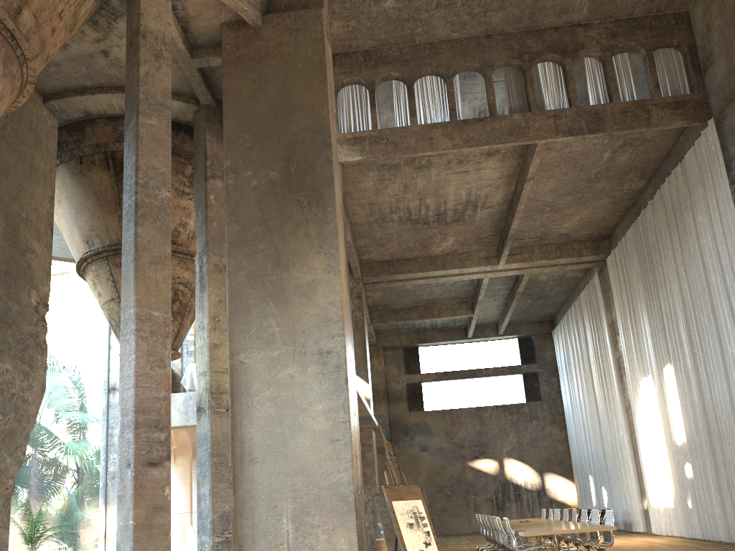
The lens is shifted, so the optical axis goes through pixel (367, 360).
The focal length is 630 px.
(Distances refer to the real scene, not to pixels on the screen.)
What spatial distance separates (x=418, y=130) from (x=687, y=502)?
442 inches

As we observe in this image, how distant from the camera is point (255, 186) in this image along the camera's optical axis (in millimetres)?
6191

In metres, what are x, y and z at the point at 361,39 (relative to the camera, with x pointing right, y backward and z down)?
(-0.14, -14.08, -7.19)

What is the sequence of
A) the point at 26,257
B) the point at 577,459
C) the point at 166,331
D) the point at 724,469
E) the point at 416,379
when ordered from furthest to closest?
the point at 416,379, the point at 577,459, the point at 724,469, the point at 26,257, the point at 166,331

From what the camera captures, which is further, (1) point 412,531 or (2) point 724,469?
(2) point 724,469

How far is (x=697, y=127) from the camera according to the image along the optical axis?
45.9 ft

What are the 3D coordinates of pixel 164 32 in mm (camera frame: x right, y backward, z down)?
(-1926, -5970, -3107)

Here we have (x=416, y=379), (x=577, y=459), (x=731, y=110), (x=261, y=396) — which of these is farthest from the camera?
(x=416, y=379)

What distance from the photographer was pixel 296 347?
19.0ft

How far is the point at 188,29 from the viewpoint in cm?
671

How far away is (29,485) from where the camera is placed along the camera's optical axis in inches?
1700

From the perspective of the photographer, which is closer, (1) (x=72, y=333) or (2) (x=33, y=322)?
(2) (x=33, y=322)

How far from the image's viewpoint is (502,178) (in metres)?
16.2

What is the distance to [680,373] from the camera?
15.6m

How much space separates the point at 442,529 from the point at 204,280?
75.6ft

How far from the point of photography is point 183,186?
8.29 meters

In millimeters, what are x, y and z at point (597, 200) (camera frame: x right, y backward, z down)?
(6488, -17791, -4521)

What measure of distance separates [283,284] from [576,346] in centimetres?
2118

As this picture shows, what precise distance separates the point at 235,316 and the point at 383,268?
15.4 m

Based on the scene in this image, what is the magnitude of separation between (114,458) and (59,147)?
22.1 feet

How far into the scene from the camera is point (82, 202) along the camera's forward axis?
8.18 meters

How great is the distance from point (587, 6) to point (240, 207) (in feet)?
37.3

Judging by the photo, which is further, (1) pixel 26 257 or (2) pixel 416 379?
(2) pixel 416 379
